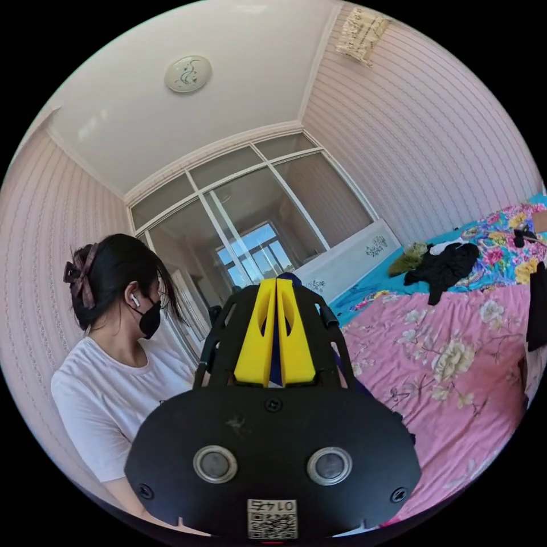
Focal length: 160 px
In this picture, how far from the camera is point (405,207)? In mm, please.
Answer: The depth of point (405,207) is 1313 mm.
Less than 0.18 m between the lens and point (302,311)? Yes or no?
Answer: Yes
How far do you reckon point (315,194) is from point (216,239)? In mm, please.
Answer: As the crow flies, point (315,194) to point (216,239) is 1315 mm.
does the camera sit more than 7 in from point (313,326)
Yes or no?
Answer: No
